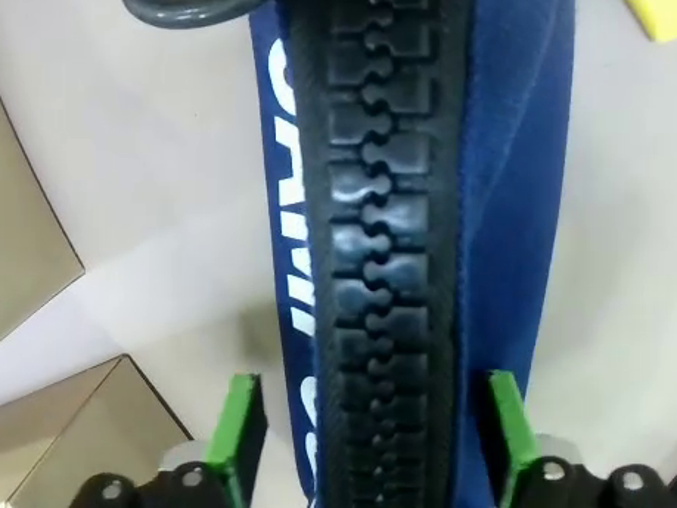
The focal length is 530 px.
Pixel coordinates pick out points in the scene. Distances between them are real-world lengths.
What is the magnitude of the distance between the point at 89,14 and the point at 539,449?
0.605ft

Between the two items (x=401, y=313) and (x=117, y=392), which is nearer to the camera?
(x=401, y=313)

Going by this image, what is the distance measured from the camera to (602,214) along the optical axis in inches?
6.29

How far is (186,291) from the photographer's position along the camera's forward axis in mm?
187

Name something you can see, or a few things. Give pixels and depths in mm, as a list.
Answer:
- navy zip pencil case (421, 237): 78 mm

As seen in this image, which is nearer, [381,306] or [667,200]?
[381,306]

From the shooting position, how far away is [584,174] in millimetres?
156

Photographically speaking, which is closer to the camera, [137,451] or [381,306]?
[381,306]

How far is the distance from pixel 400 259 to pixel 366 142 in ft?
0.060

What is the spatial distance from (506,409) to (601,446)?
0.363 feet

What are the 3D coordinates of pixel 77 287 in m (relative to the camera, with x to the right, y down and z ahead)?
(-0.104, 0.013, 0.193)

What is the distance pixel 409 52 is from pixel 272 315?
0.130 m

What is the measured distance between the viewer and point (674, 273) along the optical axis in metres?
0.163

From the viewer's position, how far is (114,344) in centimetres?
20.0

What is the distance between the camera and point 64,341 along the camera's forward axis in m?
0.204

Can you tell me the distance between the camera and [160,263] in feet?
0.605

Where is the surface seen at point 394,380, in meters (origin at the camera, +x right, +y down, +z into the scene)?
(0.009, 0.021, 0.086)

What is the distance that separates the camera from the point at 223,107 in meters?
0.161
